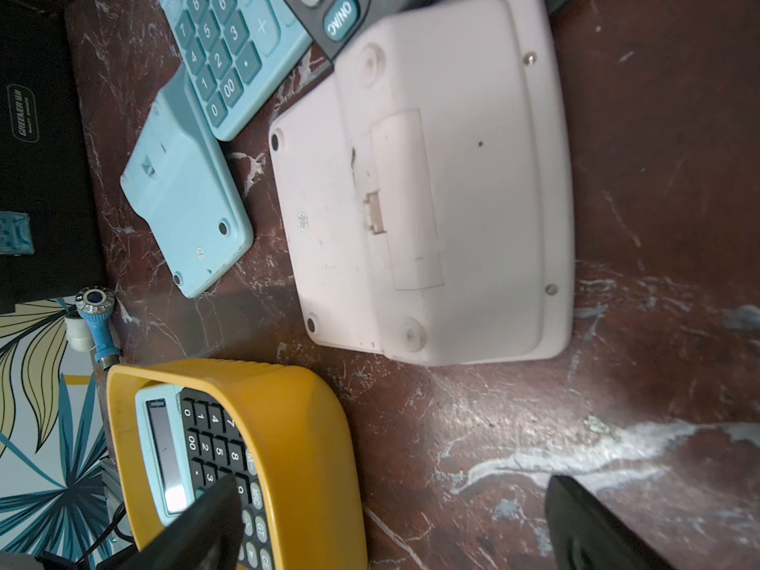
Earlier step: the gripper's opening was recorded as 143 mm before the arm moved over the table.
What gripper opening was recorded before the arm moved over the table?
The recorded gripper opening was 143 mm.
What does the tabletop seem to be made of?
Marble or a marble-look material
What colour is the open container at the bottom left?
The container is yellow.
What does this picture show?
Several calculators, some of them face down, are on a dark reddish-brown surface with pale veins, and one sits in a yellow container.
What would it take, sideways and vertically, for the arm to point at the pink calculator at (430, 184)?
0.012 meters right, 0.069 meters up
